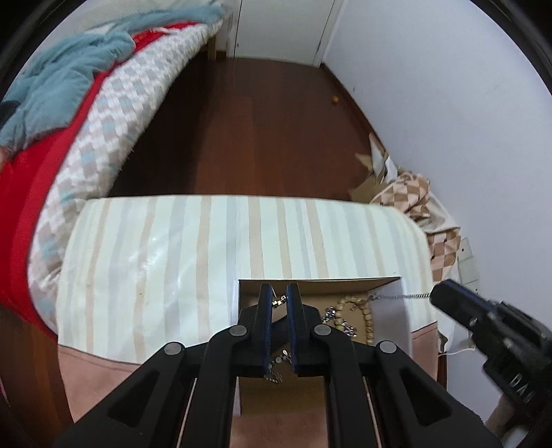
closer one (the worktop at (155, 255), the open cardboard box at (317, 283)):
open cardboard box
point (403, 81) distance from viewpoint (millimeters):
771
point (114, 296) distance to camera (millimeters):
194
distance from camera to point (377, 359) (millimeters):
62
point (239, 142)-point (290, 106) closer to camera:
point (239, 142)
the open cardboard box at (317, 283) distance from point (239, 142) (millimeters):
923
